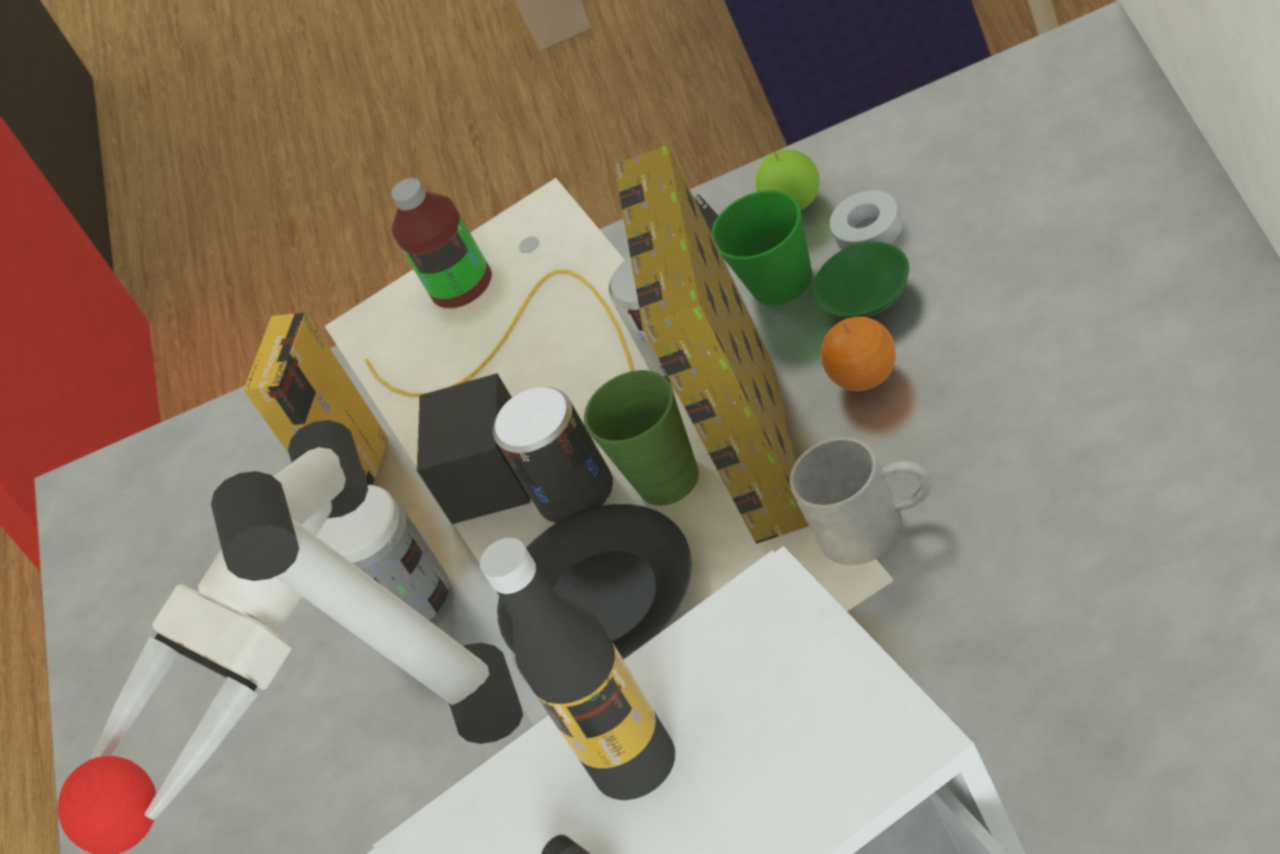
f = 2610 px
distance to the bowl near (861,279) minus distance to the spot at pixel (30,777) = -1.16 metres.
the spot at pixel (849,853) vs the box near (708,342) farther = The box near (708,342).
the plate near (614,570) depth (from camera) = 2.26 metres.
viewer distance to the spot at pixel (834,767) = 1.70 metres.
